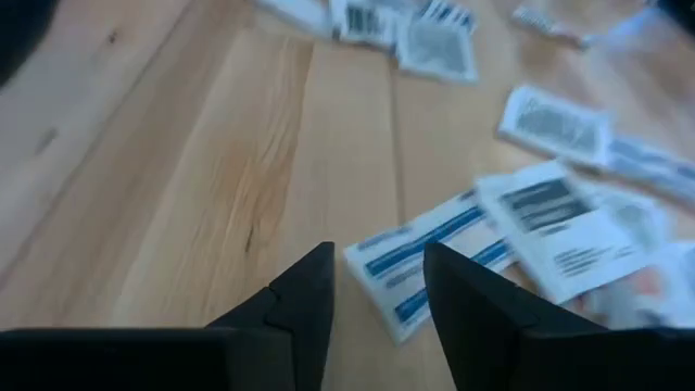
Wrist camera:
The blue-striped packet located at (x=382, y=259) is located 11 mm from the end effector's fingertips.
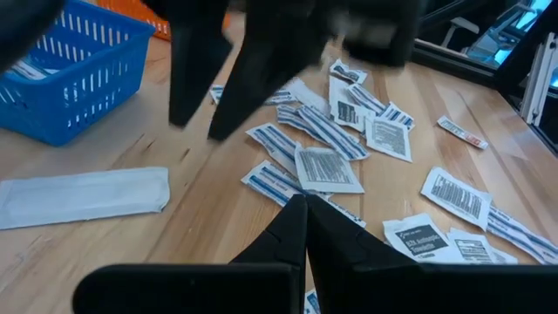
The plain white packet located at (x=55, y=200) is located 149 mm from the end effector's fingertips.
